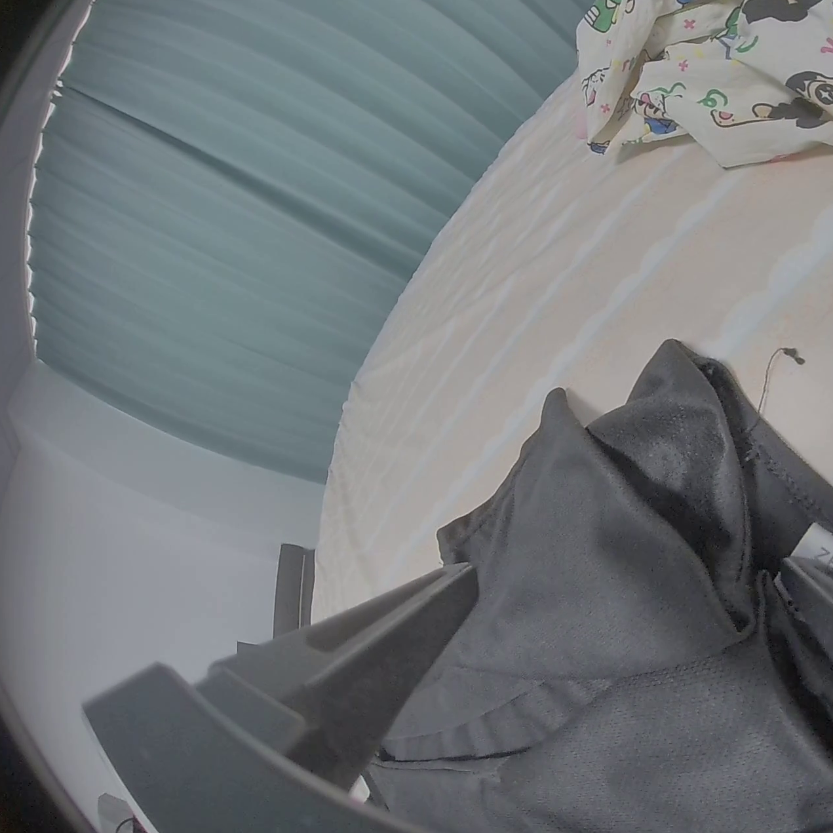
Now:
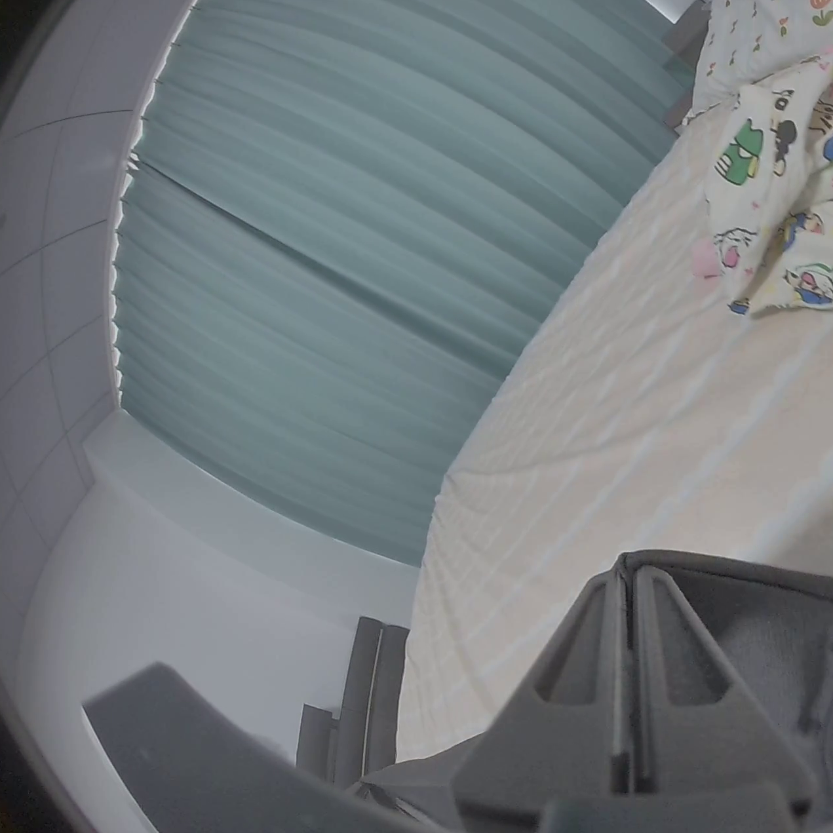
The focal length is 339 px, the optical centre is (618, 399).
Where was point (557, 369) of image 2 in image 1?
[454, 251]
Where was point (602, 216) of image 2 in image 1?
[524, 111]
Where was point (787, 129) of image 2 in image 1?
out of view
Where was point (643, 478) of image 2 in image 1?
[500, 316]
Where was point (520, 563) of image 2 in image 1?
[400, 431]
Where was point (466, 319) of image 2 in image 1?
[375, 216]
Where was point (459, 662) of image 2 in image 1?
[352, 546]
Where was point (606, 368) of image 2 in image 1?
[492, 236]
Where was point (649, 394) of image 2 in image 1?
[520, 245]
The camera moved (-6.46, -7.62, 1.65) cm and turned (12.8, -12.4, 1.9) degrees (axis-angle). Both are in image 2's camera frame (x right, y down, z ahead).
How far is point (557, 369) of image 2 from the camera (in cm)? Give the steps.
Same point in image 1: (454, 251)
Lens distortion: too large to triangulate
Depth ≈ 69.1 cm
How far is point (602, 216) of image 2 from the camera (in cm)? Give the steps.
Same point in image 1: (524, 111)
Lens distortion: too large to triangulate
Depth ≈ 127.1 cm
